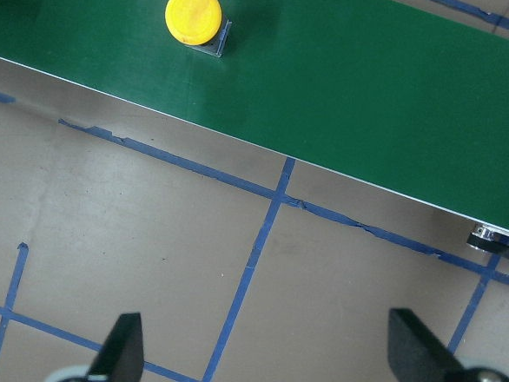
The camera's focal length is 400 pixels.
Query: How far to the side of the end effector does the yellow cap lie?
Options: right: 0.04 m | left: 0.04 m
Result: left: 0.04 m
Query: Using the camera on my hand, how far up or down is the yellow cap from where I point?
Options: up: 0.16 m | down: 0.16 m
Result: up: 0.16 m
